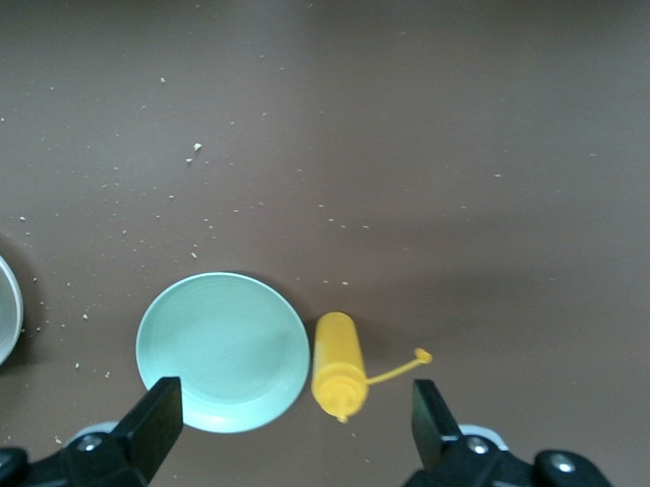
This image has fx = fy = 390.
Given the surface at (468, 278) and the yellow squeeze bottle at pixel (338, 375), the farther one from the lens is the surface at (468, 278).
The depth at the mint-green plate at pixel (224, 350) is 19 inches.
Looking through the camera, the surface at (92, 284) is about 18 inches away.
In camera coordinates, the surface at (597, 144) has a depth of 18 inches.
The estimated depth of the surface at (308, 159) from the camera is 17 inches.
The image puts the surface at (584, 296) at a depth of 19 inches.
The actual distance between the mint-green plate at pixel (224, 350) and the yellow squeeze bottle at pixel (338, 375) is close to 8 inches.
The distance from the camera to the surface at (183, 136) is 17 inches.
